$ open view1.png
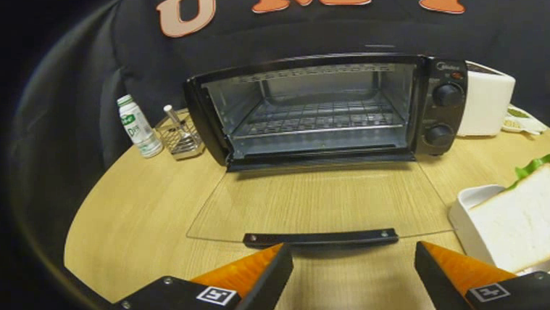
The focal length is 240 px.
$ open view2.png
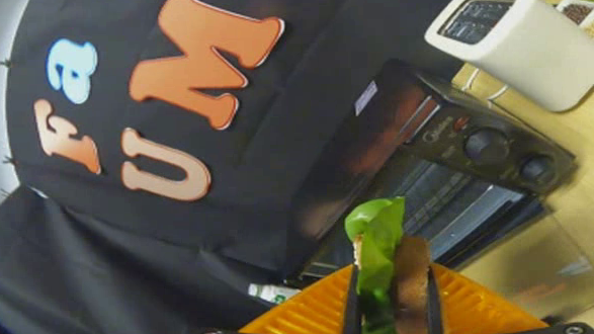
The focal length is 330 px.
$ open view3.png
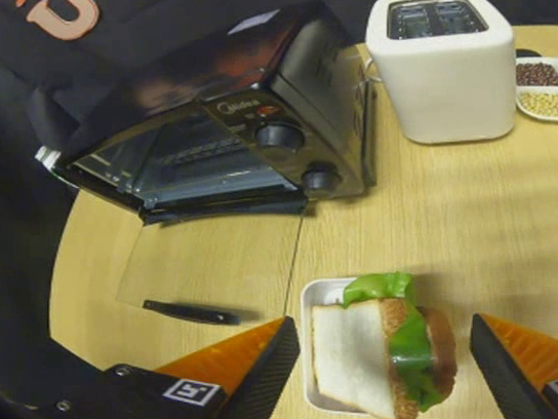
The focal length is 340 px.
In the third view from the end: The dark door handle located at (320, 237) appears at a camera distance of 22.0 cm.
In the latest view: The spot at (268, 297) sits 34.5 cm from the camera.
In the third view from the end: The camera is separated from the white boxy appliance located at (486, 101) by 26.9 cm.
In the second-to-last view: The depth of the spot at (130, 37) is 70.0 cm.
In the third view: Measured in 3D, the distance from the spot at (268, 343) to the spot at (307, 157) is 17.7 cm.
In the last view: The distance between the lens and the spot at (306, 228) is 36.6 cm.
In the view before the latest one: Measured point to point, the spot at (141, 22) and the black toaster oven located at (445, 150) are 77.4 cm apart.
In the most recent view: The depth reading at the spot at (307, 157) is 26.6 cm.
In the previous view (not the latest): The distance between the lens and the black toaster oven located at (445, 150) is 23.8 cm.
